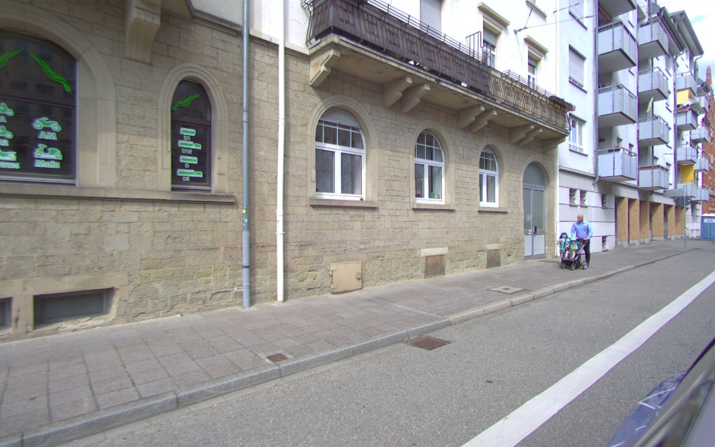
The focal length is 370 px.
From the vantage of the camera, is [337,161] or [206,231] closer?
[206,231]

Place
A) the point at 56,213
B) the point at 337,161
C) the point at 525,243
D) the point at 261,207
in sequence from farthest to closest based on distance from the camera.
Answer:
1. the point at 525,243
2. the point at 337,161
3. the point at 261,207
4. the point at 56,213

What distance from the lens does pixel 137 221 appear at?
525cm

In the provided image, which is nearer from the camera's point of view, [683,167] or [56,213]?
[56,213]

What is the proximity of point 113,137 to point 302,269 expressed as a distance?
11.9 feet

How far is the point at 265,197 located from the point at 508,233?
28.4 feet

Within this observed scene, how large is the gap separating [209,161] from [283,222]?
158cm

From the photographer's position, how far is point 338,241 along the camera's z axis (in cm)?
756

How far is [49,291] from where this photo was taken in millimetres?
4583

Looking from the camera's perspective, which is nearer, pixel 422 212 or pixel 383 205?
pixel 383 205

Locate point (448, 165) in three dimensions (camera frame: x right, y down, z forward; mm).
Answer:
(2507, -1542, 10264)

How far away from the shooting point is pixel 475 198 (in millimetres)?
10936

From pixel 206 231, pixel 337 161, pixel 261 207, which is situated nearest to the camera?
pixel 206 231

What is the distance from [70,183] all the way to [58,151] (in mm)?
433

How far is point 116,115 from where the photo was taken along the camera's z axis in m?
5.08

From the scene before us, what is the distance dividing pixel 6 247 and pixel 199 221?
2.24 metres

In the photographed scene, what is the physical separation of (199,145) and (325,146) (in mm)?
2569

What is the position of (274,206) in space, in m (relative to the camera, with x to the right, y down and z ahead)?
(-1.50, -0.29, 6.67)

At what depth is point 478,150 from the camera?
435 inches

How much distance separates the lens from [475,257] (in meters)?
10.9

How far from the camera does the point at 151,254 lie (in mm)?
5345

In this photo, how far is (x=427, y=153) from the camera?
35.2 feet

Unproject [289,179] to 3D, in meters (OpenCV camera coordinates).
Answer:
(-1.27, -0.78, 6.85)
